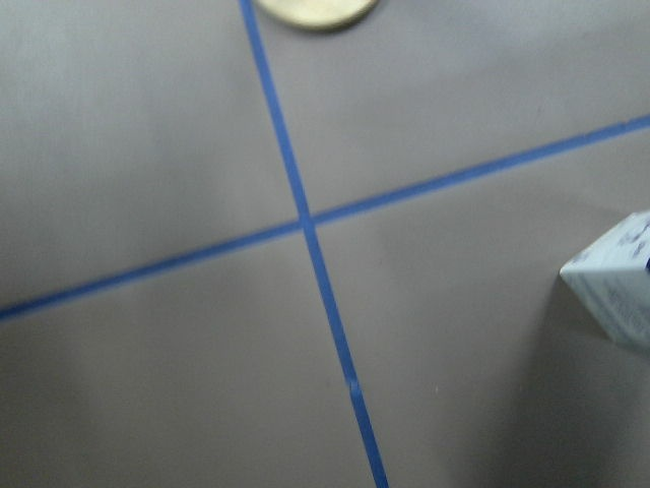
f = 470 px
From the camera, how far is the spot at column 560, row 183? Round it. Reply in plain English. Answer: 15 inches or so.
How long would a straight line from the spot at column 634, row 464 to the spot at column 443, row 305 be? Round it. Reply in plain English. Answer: approx 7 inches
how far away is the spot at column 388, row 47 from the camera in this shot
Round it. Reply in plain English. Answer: Around 15 inches.
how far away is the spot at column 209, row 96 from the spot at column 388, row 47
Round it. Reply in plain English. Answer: Around 6 inches, point to point.
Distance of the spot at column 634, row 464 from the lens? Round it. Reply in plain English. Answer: Looks like 14 inches.
